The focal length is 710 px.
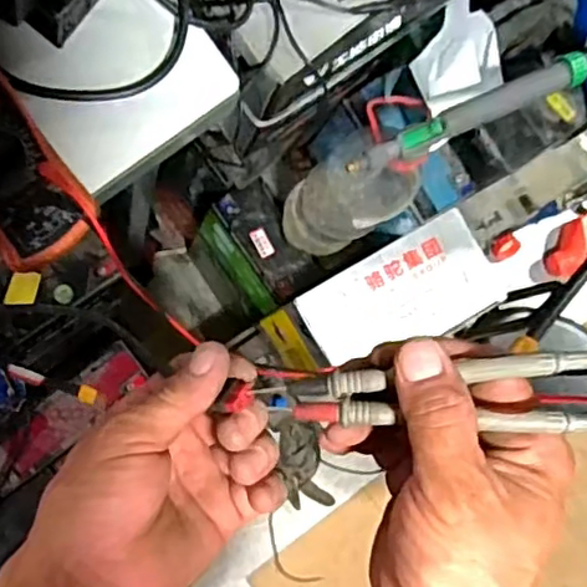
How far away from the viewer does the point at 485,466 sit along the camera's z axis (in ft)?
0.979

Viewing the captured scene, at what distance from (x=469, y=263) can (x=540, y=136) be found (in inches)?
7.56

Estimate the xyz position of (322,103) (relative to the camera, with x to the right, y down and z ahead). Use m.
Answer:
(0.022, -0.213, 0.897)

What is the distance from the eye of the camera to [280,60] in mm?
689

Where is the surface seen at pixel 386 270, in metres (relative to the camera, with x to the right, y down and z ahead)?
(0.107, -0.022, 0.977)

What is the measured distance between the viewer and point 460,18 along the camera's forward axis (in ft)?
2.603

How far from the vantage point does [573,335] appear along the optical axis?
1.187 metres

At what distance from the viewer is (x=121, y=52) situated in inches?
23.85

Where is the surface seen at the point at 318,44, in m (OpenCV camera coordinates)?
(0.012, -0.217, 0.696)

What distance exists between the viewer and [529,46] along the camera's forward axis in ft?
2.837

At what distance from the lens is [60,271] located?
78.4 cm

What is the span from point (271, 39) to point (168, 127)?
6.01 inches

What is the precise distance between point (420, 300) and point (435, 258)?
0.191 feet

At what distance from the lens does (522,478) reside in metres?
0.309

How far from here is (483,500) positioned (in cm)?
29.2
